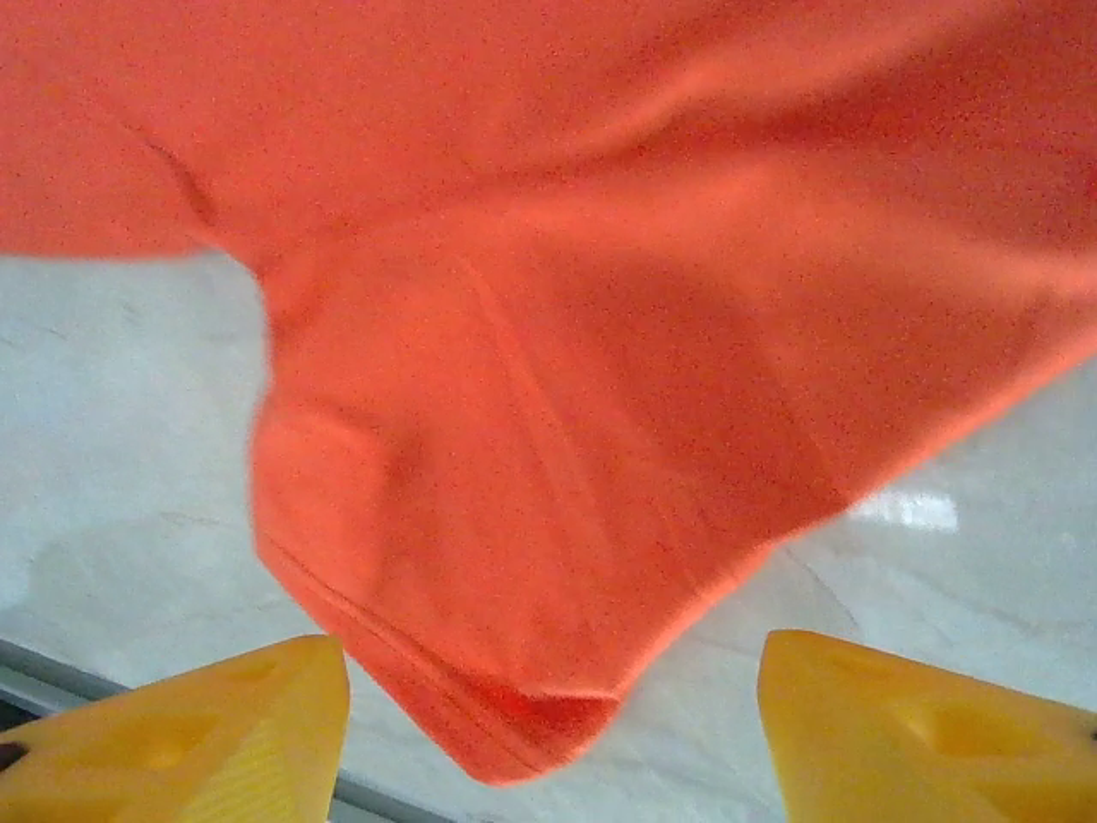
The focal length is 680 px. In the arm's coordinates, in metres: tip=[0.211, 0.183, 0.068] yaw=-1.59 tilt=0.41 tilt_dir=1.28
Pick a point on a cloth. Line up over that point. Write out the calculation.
Cloth: at (635, 282)
Spot straight below the gripper: (649, 499)
Error right in the picture ≈ -0.005 m
Error up in the picture ≈ 0.044 m
Picture right, in the arm's axes = (cos(yaw), sin(yaw)) = (cos(-1.59), sin(-1.59)) = (-0.019, -1.000)
Picture up, in the arm's axes = (-sin(yaw), cos(yaw)) = (1.000, -0.019)
Move = error right · picture right + error up · picture up = -0.005 · (-0.019, -1.000) + 0.044 · (1.000, -0.019) = (0.044, 0.004) m
New position = tip + move = (0.211, 0.183) + (0.044, 0.004) = (0.255, 0.187) m
Length of the move = √(0.044² + 0.004²) = 0.044 m
Lined up already (within 0.02 m)? 0.044 ≥ 0.02, so no
